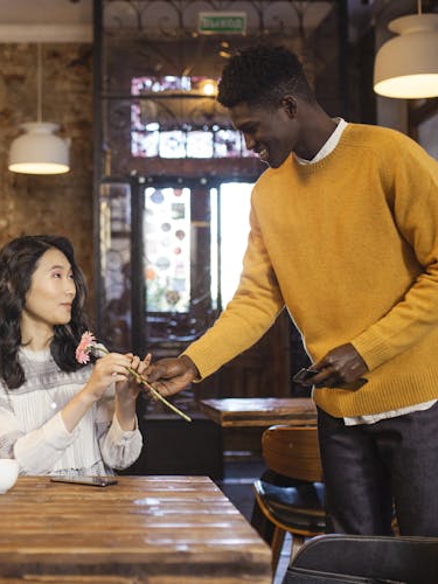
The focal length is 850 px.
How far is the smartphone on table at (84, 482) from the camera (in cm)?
174.8
